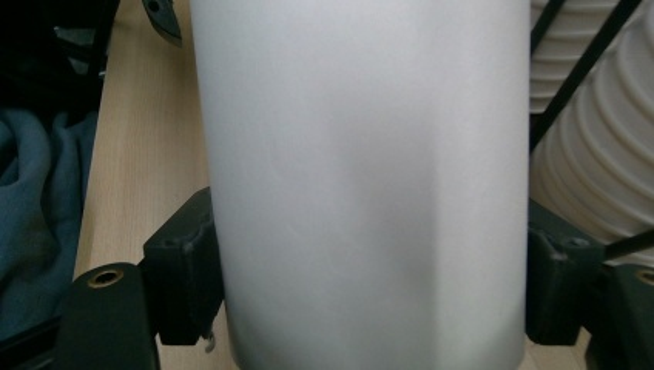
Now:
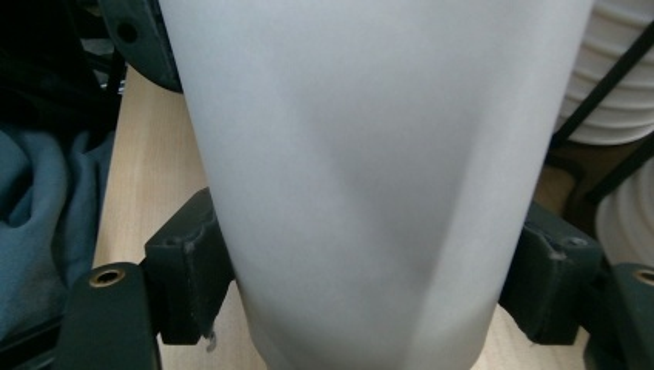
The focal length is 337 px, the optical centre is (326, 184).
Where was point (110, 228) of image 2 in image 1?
[93, 190]
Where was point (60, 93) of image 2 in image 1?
[39, 74]
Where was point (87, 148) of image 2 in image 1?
[67, 125]
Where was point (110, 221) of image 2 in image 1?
[93, 184]
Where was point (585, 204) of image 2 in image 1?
hidden
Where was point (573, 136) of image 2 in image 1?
hidden
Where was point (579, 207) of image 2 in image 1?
hidden
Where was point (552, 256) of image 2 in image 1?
on the gripper
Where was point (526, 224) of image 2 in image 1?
on the gripper
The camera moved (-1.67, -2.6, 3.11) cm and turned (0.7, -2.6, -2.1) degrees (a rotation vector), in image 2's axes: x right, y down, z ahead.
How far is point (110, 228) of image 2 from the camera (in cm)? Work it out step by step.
Same point in image 1: (93, 190)
Lens distortion: small
Without the rotation = (93, 190) rotated by (-0.7, 2.6, 2.1) degrees = (115, 186)
Shift in y = 186 − 228 = -42 px
Pixels from centre = 186 − 184 = 2 px
Depth = (focal length × move down − pixels from centre × move ahead) ÷ shift = (337 × (-2.6) − 2 × 3.11) ÷ (-42) = (-876.2 − 6.22) ÷ (-42) = -882.42 ÷ (-42) = 21.0 cm
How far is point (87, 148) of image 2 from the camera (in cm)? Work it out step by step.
Same point in image 1: (67, 125)
Lens distortion: small
Without the rotation = (67, 125) rotated by (-0.7, 2.6, 2.1) degrees = (93, 122)
Shift in y = 122 − 148 = -26 px
Pixels from centre = 122 − 184 = -62 px
Depth = (focal length × move down − pixels from centre × move ahead) ÷ shift = (337 × (-2.6) − (-62) × 3.11) ÷ (-26) = (-876.2 − (-192.82)) ÷ (-26) = -683.38 ÷ (-26) = 26.3 cm
